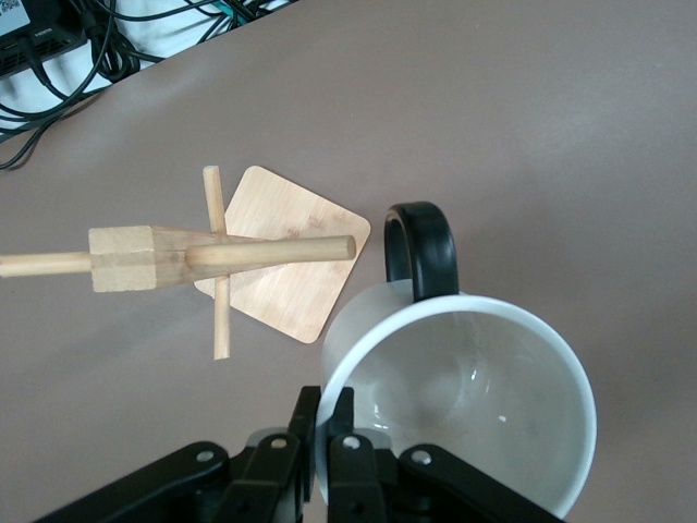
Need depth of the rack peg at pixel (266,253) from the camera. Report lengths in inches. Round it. Roughly 8 inches.
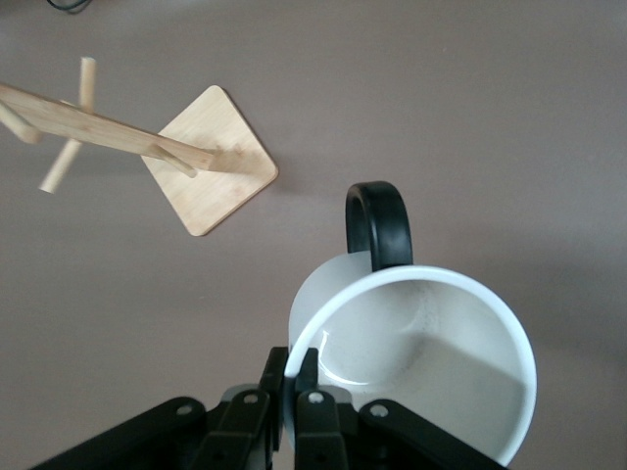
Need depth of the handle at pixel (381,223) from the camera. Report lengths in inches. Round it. Roughly 5 inches.
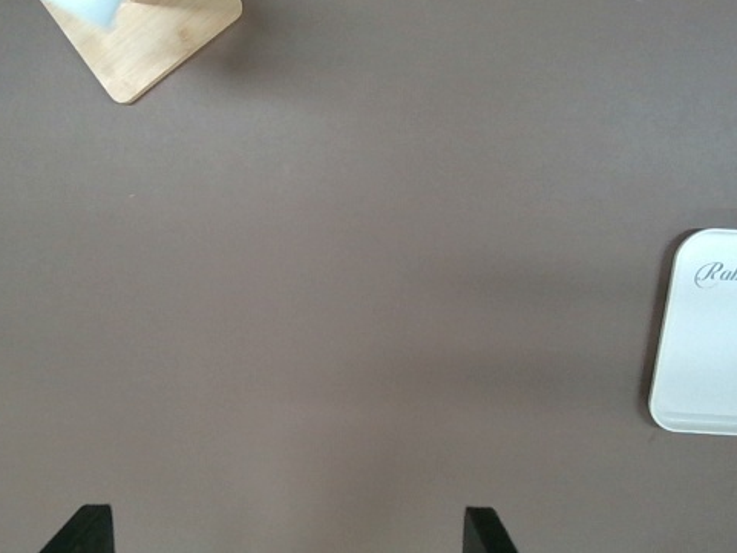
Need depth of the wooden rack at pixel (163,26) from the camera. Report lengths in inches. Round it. Roughly 23 inches.
